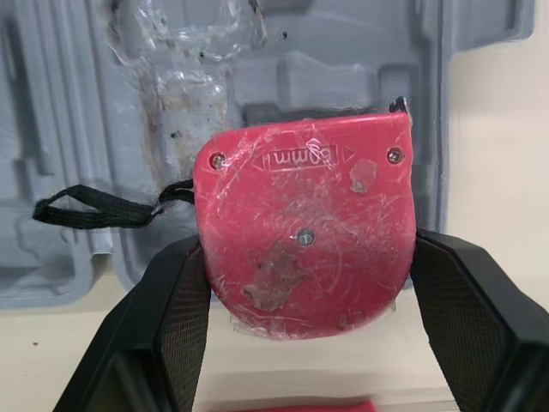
Q1. How much jaw opening does the red tape measure at (304,249) require?
A1. 5.6 centimeters.

Q2. please estimate depth for the red tape measure at (304,249)
A2. 8.6 centimeters.

